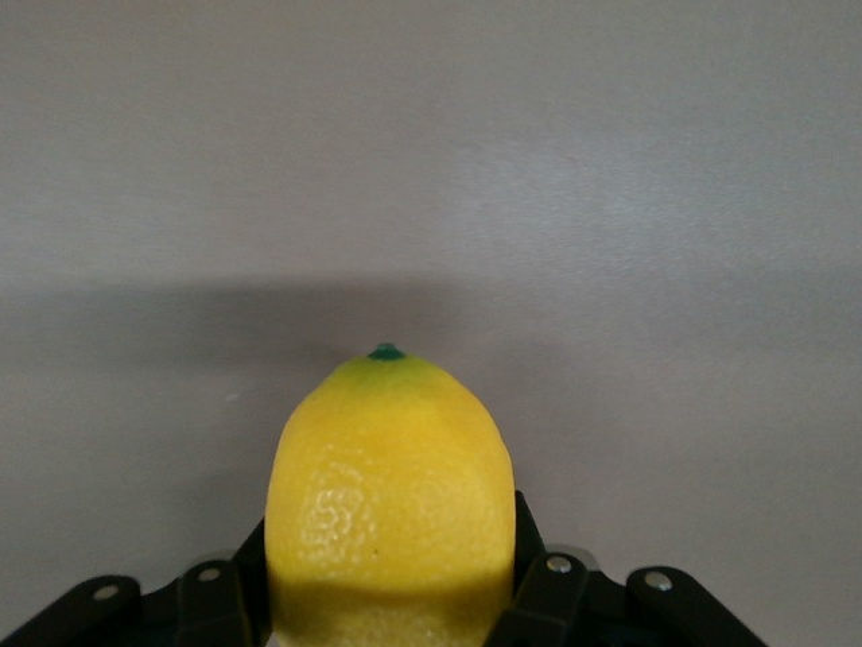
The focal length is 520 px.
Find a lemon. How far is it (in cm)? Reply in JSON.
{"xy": [391, 538], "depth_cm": 10.0}
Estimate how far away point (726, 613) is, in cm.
9.5
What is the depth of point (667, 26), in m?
0.176
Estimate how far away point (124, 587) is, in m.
0.107
